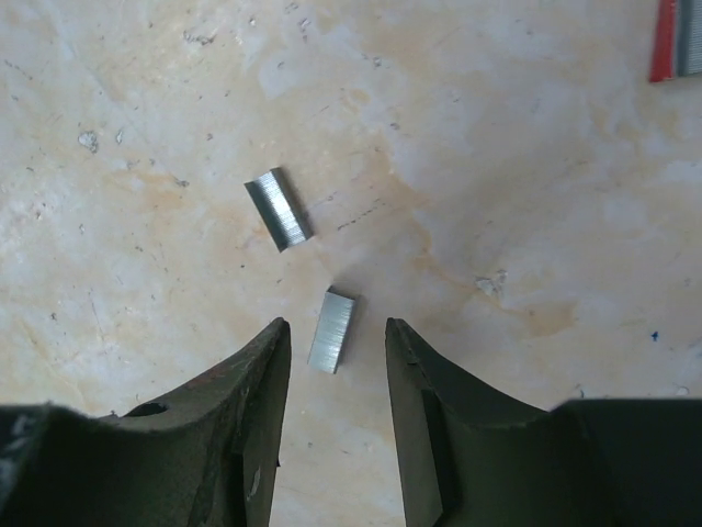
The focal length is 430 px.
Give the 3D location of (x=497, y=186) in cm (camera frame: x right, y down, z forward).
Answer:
(5.2, -2.9, 15.1)

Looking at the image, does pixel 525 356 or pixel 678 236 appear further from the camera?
pixel 525 356

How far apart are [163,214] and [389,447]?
0.142 meters

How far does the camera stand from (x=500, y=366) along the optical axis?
172 mm

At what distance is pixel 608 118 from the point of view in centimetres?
13.9

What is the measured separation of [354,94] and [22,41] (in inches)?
5.33

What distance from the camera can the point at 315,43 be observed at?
148 mm

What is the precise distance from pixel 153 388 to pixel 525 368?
0.172 meters

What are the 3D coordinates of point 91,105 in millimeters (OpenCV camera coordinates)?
(-104, -65, 171)

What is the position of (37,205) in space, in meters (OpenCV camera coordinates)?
(-0.140, -0.027, 0.190)

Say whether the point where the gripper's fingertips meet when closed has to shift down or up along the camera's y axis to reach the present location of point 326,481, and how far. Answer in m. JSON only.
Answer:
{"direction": "down", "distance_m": 0.083}

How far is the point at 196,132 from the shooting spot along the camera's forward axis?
6.54 inches

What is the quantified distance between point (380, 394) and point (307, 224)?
80 millimetres

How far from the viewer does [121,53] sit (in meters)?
0.162

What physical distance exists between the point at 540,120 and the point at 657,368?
10.3 centimetres

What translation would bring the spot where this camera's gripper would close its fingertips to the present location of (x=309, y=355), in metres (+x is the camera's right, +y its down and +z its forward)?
(-0.014, 0.018, 0.037)

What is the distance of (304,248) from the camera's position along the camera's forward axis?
172 mm

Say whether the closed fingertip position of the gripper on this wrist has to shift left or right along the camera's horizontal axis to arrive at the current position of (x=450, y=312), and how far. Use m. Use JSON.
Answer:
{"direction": "right", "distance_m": 0.043}

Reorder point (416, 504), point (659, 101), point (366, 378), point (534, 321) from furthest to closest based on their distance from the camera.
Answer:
point (366, 378), point (534, 321), point (659, 101), point (416, 504)

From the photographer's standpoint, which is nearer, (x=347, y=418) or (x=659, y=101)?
(x=659, y=101)

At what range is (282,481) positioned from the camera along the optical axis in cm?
21.2

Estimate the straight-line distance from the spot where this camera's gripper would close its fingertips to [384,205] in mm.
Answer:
47

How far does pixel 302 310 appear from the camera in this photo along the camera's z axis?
0.181m

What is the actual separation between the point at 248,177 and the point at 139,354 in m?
0.104

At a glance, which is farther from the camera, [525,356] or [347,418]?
[347,418]

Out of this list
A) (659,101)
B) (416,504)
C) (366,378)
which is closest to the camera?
(416,504)

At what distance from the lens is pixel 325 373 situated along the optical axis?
18.9cm
